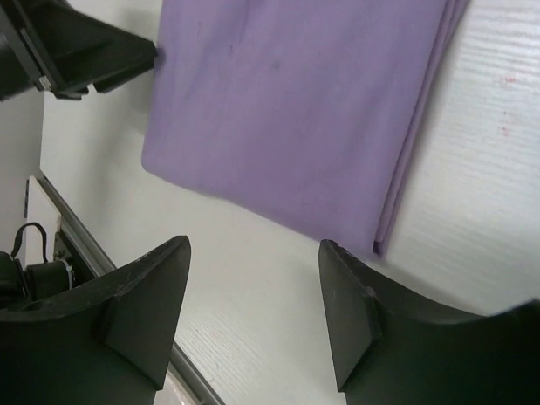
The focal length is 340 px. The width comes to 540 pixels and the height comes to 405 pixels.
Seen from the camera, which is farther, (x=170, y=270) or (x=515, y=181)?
(x=515, y=181)

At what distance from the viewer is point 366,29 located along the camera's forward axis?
0.195 metres

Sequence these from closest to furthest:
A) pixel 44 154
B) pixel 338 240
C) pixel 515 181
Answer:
pixel 515 181
pixel 338 240
pixel 44 154

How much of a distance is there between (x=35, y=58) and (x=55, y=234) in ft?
1.310

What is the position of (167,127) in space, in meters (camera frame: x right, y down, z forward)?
(-0.100, -0.073, 0.334)

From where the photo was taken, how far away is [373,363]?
0.078 m

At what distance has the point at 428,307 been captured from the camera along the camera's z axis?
75 mm

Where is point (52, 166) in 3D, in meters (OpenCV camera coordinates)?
(-0.400, -0.067, 0.622)

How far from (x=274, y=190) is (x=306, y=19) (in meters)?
0.114

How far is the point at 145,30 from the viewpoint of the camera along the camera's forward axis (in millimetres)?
369

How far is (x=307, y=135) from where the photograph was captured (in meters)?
0.225

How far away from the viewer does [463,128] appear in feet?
0.537

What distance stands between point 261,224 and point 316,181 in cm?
6.0

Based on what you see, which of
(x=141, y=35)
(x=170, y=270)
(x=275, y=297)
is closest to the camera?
(x=170, y=270)

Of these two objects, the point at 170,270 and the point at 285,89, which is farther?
the point at 285,89

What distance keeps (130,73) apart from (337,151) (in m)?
0.221

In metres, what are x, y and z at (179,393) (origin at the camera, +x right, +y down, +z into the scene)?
(-0.091, 0.190, 0.333)

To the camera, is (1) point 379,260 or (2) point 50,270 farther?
(2) point 50,270

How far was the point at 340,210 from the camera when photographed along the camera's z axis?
21.1 centimetres

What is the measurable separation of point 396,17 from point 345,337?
6.57 inches

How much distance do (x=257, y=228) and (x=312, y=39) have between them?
135 mm

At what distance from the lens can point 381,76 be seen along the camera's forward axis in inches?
7.46

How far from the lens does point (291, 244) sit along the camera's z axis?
0.238m
